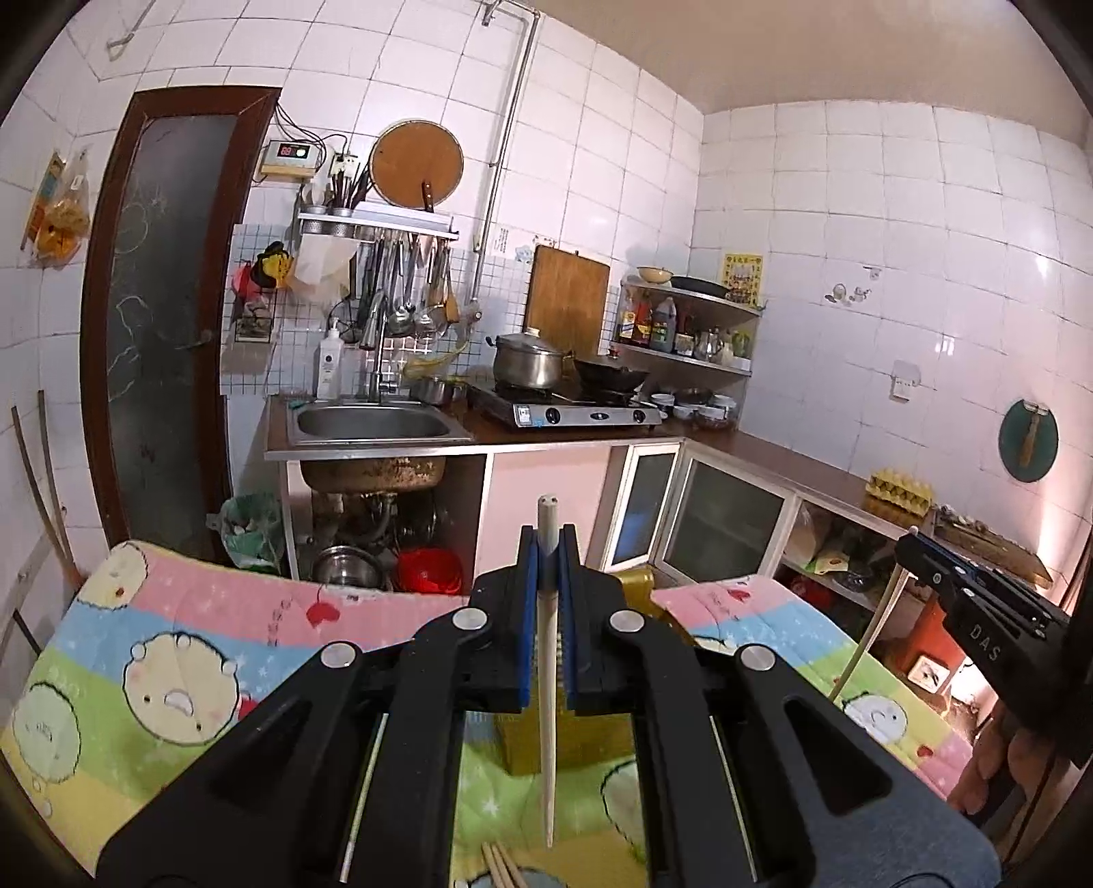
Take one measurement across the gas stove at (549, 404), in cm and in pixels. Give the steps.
Actual size ~ 76.3 cm
Endpoints: (468, 398), (659, 413)
Size in pixels = sqrt((659 - 468)**2 + (413 - 398)**2) = 192 px
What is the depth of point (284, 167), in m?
1.005
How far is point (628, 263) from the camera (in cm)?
205.8
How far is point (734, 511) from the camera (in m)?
1.557
